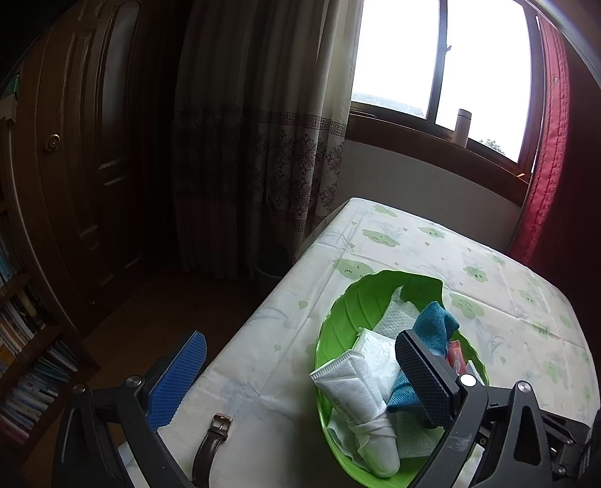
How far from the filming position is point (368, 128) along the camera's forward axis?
76.2cm

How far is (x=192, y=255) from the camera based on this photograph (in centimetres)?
116.8

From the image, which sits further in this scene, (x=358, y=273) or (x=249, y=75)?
(x=249, y=75)

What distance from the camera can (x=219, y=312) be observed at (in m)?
1.07

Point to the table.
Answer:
[507, 270]

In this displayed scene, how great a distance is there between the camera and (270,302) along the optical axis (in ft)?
0.85

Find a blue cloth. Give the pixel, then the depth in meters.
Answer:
[435,327], 0.171 meters

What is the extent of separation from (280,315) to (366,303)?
9.6cm

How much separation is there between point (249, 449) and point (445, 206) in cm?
97.0

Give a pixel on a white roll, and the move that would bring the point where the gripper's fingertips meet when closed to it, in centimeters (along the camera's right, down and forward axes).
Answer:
(361, 405), offset (4.0, 6.0, 0.1)

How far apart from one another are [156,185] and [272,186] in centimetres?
62.6

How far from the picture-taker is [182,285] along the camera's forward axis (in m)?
1.17

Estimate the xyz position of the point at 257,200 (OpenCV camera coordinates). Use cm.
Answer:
(-18.7, -27.4, 95.0)

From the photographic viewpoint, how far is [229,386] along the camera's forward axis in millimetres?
175

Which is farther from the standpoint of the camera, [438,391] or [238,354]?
[238,354]

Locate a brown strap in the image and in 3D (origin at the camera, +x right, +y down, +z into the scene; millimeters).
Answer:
(210, 443), at (-67, 132, 124)

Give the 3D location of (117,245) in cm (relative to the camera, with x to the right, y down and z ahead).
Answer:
(-89.0, -9.3, 85.3)

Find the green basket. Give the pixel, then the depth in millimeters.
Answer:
(349,312), 231 millimeters

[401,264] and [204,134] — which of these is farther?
[204,134]

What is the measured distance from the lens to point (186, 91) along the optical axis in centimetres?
67.4

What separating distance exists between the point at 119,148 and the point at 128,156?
69 millimetres

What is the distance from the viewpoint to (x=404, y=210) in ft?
2.83

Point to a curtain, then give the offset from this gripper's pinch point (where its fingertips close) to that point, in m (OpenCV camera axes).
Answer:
(263, 131), offset (-0.148, -0.547, 0.652)
